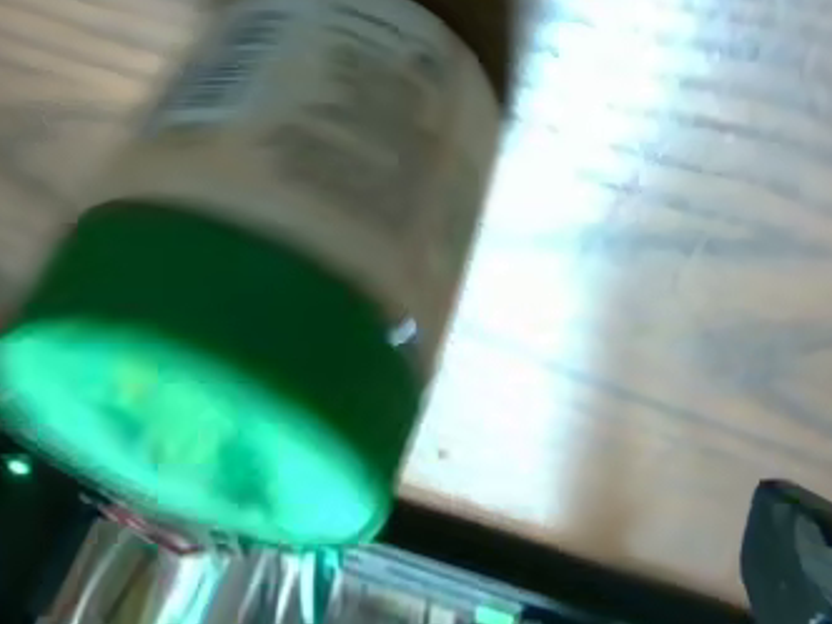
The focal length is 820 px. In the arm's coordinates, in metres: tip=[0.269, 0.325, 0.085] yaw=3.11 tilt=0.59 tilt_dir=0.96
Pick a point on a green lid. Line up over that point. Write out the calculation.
Green lid: at (199, 372)
Where the gripper would land: (383, 367)
Offset right in the image: about -0.021 m
Offset up in the image: about 0.006 m
Image right, in the arm's axes = (cos(yaw), sin(yaw)) = (cos(3.11), sin(3.11)) = (-1.000, 0.032)
Image up, in the arm's axes = (-sin(yaw), cos(yaw)) = (-0.032, -1.000)
Move = offset right * image right + offset up * image up = -0.021 * (-1.000, 0.032) + 0.006 * (-0.032, -1.000) = (0.021, -0.007) m
Target = tip + move = (0.269, 0.325) + (0.021, -0.007) = (0.290, 0.318) m
Length of the move = sqrt(0.021^2 + (-0.007)^2) = 0.022 m
Lined up before the move (within 0.02 m)? 0.022 >= 0.02, so no
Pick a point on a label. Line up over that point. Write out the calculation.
Label: at (327, 114)
Where the gripper would land: (383, 367)
Offset right in the image: about -0.020 m
Offset up in the image: about 0.011 m
Image right, in the arm's axes = (cos(yaw), sin(yaw)) = (cos(3.11), sin(3.11)) = (-1.000, 0.032)
Image up, in the arm's axes = (-sin(yaw), cos(yaw)) = (-0.032, -1.000)
Move = offset right * image right + offset up * image up = -0.020 * (-1.000, 0.032) + 0.011 * (-0.032, -1.000) = (0.020, -0.012) m
Target = tip + move = (0.269, 0.325) + (0.020, -0.012) = (0.289, 0.313) m
Length of the move = sqrt(0.020^2 + (-0.012)^2) = 0.023 m
Lined up before the move (within 0.02 m)? 0.023 >= 0.02, so no
